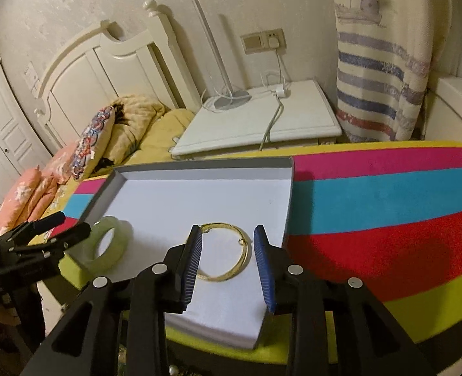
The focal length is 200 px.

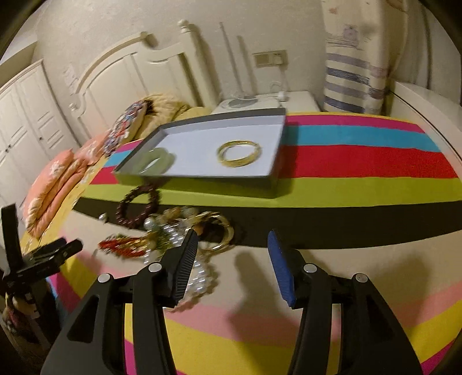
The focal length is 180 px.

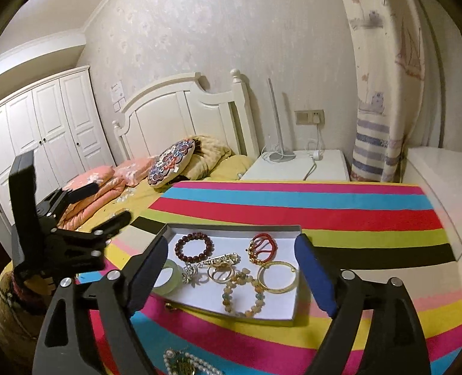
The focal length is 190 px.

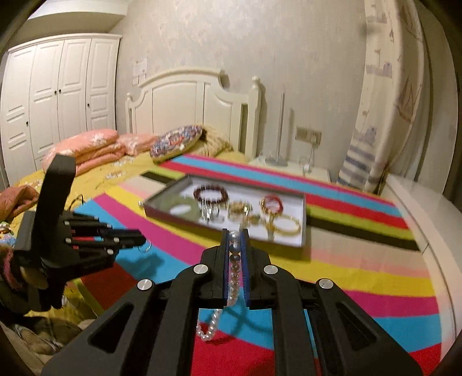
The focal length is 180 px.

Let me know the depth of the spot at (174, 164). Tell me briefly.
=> Close to 23.6 inches.
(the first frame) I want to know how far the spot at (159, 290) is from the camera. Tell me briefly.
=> I'd estimate 2.6 inches.
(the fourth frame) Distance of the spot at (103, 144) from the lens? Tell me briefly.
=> Around 42.1 inches.
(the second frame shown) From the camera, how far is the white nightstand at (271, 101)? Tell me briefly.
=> Estimated at 30.2 inches.
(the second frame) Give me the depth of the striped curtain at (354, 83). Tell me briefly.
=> 16.8 inches from the camera.
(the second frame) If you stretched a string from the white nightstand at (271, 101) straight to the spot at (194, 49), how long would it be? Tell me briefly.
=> About 19.7 inches apart.
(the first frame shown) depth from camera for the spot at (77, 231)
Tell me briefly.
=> 6.2 inches.
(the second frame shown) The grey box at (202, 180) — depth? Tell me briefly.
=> Close to 7.8 inches.
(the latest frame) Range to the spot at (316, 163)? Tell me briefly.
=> It's roughly 44.3 inches from the lens.
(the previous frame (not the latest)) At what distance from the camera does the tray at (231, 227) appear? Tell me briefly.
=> Close to 13.8 inches.
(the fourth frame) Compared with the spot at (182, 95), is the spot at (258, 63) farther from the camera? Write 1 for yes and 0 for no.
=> 0
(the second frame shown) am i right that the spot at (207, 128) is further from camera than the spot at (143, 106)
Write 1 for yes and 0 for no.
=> 0
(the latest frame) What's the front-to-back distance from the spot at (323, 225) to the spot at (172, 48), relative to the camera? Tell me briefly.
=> About 35.2 inches.
